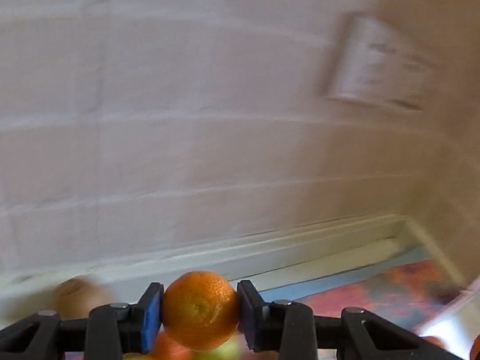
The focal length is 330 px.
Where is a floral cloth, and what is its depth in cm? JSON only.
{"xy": [398, 290], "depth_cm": 41.2}
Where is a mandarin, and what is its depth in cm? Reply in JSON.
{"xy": [199, 307], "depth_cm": 12.6}
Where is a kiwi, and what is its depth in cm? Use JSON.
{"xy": [77, 294], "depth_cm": 26.9}
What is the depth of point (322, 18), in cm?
22.7
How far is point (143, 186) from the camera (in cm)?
27.7
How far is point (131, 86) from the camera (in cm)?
21.5
